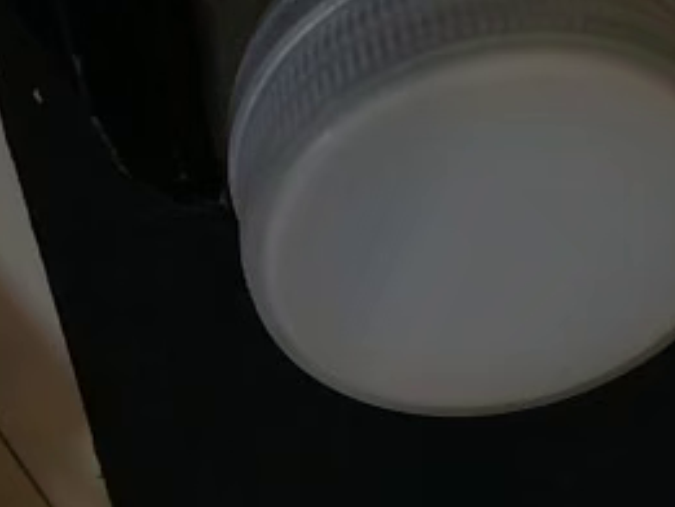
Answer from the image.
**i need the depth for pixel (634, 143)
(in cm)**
6.2

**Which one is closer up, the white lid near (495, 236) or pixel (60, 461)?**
white lid near (495, 236)

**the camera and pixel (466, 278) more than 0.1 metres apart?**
No.

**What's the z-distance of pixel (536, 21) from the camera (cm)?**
6.0

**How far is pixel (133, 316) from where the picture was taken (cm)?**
72.3

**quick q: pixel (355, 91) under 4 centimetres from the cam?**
No.

